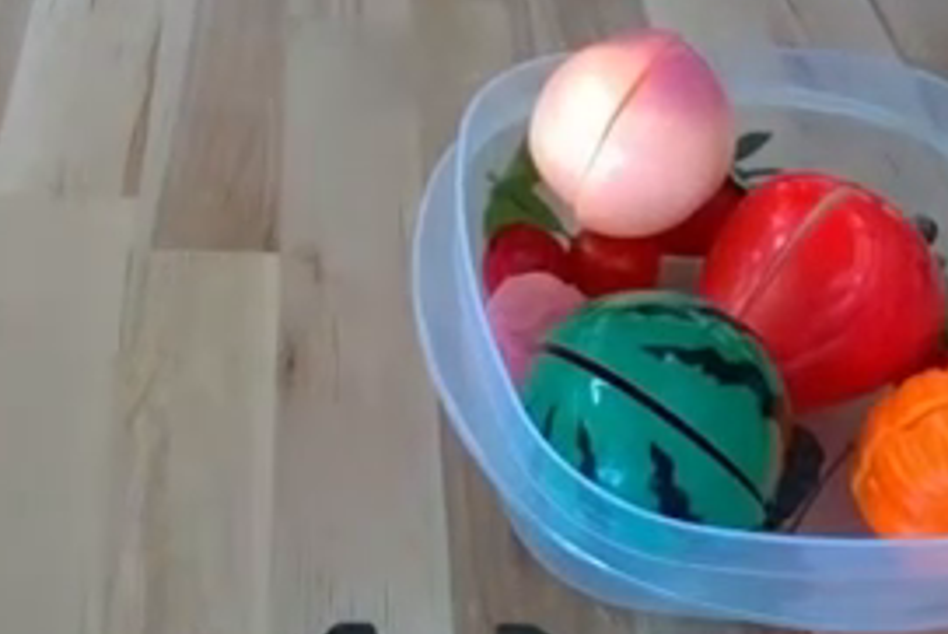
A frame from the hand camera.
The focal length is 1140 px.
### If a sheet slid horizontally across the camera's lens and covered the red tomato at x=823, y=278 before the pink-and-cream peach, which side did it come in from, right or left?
right

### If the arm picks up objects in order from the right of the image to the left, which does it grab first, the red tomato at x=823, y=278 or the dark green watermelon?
the red tomato

